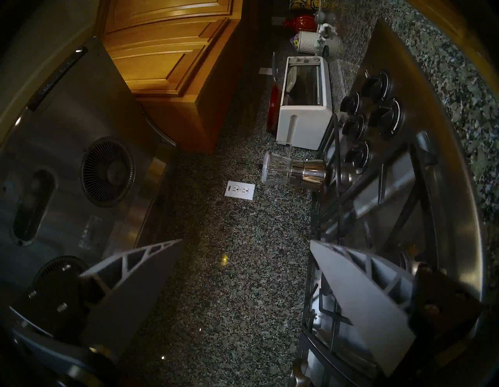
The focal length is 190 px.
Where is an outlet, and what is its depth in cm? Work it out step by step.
Position in the image: (236, 190)
Endpoints: (226, 187), (253, 192)
Apparent size = sqrt((253 - 226)^2 + (192 - 187)^2) = 27 px
Physical size ≈ 11.3 cm
Depth = focal length * physical size / apparent size = 190 * 11.3 / 27 = 79.5 cm
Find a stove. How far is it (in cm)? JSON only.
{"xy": [397, 196], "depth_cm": 21.1}
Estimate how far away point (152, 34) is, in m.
0.85
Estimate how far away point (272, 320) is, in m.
0.55
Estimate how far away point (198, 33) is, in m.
0.79
